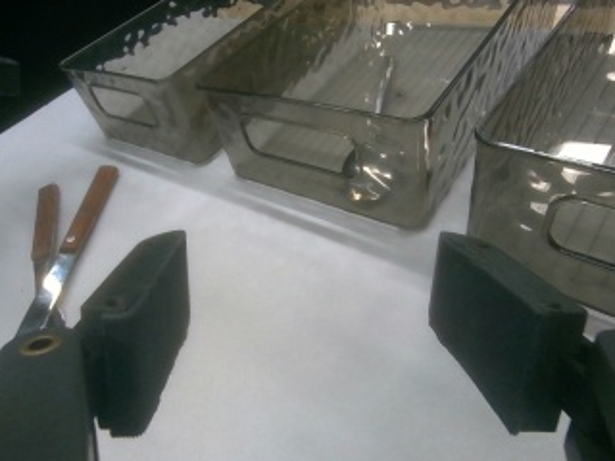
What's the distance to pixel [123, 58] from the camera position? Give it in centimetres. 40.0 centimetres
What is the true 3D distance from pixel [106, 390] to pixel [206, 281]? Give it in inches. 7.4 inches
